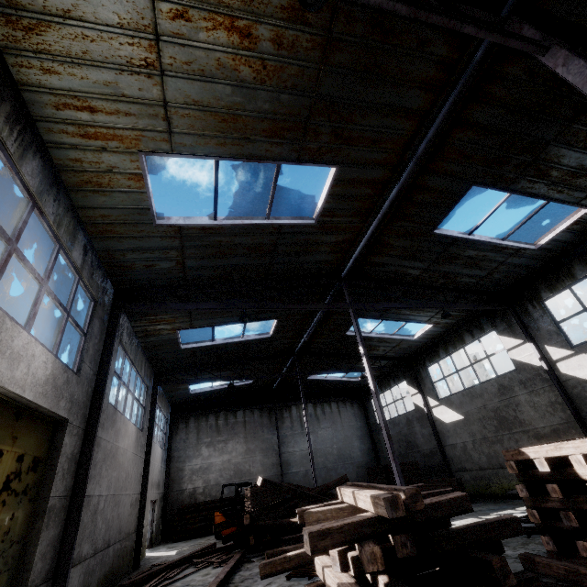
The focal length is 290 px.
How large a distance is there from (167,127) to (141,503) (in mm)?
14787

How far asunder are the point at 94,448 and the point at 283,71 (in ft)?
29.9

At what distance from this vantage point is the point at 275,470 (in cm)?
2164

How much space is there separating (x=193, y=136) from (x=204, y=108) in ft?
1.96

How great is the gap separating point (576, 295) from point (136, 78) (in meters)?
15.0

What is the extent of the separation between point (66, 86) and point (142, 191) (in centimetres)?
215

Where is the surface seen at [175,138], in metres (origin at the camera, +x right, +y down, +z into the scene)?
(-2.33, -3.07, 5.79)

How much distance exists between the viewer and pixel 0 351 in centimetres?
424

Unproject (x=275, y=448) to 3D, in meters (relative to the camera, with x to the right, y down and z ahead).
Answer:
(-1.37, 11.83, 22.47)

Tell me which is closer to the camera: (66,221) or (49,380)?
(49,380)

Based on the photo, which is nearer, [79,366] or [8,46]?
[8,46]

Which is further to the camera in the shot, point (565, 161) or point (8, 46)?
point (565, 161)

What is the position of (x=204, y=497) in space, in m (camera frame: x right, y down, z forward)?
(-5.98, 13.80, 19.84)

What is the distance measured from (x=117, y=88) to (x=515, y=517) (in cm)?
935

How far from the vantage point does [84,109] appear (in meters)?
5.04

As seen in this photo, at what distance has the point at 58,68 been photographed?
14.8 feet

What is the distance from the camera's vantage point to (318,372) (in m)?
17.9

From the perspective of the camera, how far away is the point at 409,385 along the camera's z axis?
20.1 meters

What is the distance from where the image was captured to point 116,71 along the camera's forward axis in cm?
471

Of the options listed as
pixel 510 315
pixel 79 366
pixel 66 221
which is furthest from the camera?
pixel 510 315

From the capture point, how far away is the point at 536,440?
1224 centimetres

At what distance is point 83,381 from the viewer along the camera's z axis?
704 centimetres

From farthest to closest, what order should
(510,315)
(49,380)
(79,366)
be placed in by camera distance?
1. (510,315)
2. (79,366)
3. (49,380)
